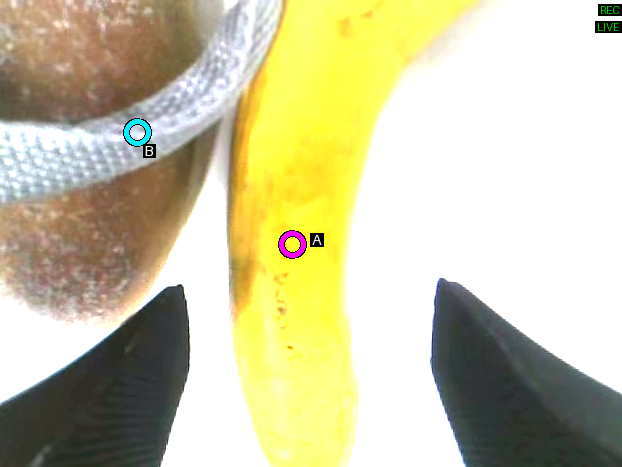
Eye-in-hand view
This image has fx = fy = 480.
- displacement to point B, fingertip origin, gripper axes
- left: 2.8 cm; up: 5.4 cm; back: 2.3 cm
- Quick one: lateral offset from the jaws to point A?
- left: 0.4 cm
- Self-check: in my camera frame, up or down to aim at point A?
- up
